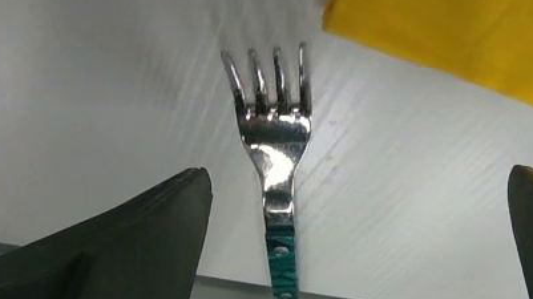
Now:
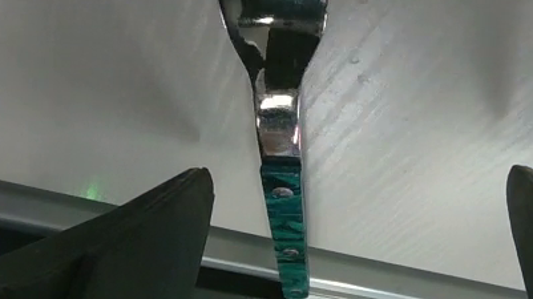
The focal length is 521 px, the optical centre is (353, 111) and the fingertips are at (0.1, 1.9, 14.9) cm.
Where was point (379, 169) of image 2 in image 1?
[352, 228]
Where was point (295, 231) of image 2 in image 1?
[290, 279]
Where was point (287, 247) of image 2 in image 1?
[283, 292]
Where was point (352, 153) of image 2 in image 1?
[332, 218]
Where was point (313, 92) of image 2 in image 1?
[301, 179]
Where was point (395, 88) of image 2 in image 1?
[358, 174]
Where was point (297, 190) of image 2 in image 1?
[291, 248]
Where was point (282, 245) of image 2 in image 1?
[279, 290]
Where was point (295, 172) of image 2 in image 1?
[290, 235]
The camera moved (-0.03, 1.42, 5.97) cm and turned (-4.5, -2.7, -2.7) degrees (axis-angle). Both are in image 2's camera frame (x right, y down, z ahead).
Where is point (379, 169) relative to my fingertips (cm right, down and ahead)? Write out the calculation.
Same point in image 1: (352, 228)
Lens distortion: small
With the camera's turn undone = (352, 228) rotated by (4.5, 2.7, 2.7) degrees = (372, 186)
Disparity in y = 186 - 169 = 17 px
Pixels from centre = 186 - 111 = 75 px
Depth = (focal length * move down - pixels from centre * move ahead) / disparity = (521 * 1.42 - 75 * 5.97) / 17 = (739.82 - 447.75) / 17 = 292.07 / 17 = 17.2 cm
Right of the camera = (x - centre x) * depth / focal length = (379 - 353) * 17.2 / 521 = 0.9 cm
Down from the camera = (y - centre y) * depth / focal length = (169 - 111) * 17.2 / 521 = 1.9 cm
Offset = (right, down, depth) - fingertips = (0.9, 1.9, 17.2) - (0.1, 1.9, 14.9) = (0.8, 0.0, 2.3) cm
Would closing now pinch that exact spot? maybe
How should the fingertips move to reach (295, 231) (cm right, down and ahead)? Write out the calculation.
Same point in image 1: (290, 279)
Lens distortion: small
With the camera's turn undone = (290, 279) rotated by (4.5, 2.7, 2.7) degrees = (309, 232)
Disparity in x = 309 - 295 = 14 px
Pixels from centre = 309 - 353 = -44 px
Depth = (focal length * move right - pixels from centre * move ahead) / disparity = (521 * (-0.03) - (-44) * 5.97) / 14 = (-15.63 - (-262.68)) / 14 = 247.05 / 14 = 17.6 cm
Right of the camera = (x - centre x) * depth / focal length = (295 - 353) * 17.6 / 521 = -2.0 cm
Down from the camera = (y - centre y) * depth / focal length = (231 - 111) * 17.6 / 521 = 4.1 cm
Offset = (right, down, depth) - fingertips = (-2.0, 4.1, 17.6) - (0.1, 1.9, 14.9) = (-2.1, 2.2, 2.7) cm
Would closing now pinch that exact spot? no
